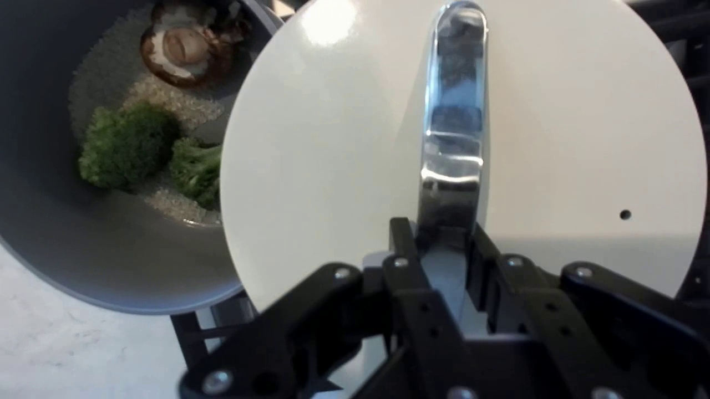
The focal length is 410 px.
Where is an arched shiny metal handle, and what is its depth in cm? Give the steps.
Location: (457, 81)
Endpoints: (425, 117), (486, 121)
Apparent span = sqrt((486 - 425)^2 + (121 - 117)^2) = 61 px
True span ≈ 2.3 cm
Depth = focal length * true span / apparent span = 410 * 2.3 / 61 = 15.5 cm
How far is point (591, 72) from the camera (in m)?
0.164
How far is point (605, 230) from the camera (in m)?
0.175
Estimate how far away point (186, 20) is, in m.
0.263
